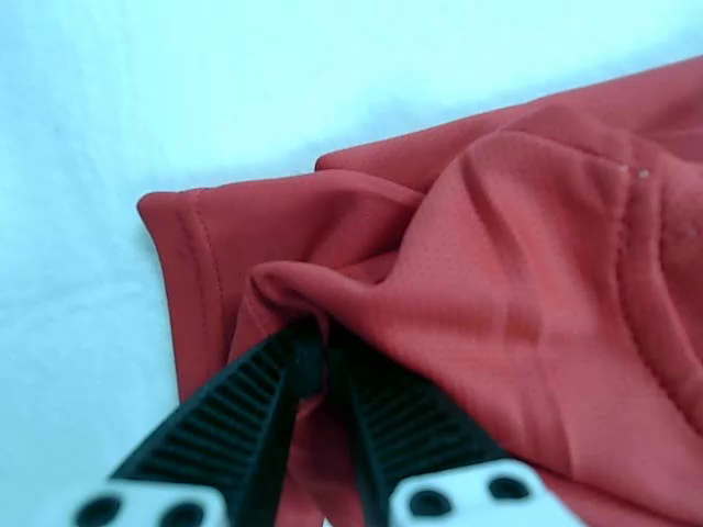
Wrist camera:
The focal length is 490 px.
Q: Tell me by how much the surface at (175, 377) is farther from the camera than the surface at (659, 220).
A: 26 mm
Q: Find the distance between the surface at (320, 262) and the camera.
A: 136 mm
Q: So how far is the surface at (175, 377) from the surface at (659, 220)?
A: 141 mm
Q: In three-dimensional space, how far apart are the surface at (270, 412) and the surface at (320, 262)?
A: 50 mm
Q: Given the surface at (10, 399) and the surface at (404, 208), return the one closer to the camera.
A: The surface at (404, 208)
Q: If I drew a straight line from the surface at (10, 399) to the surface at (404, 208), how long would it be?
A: 138 mm
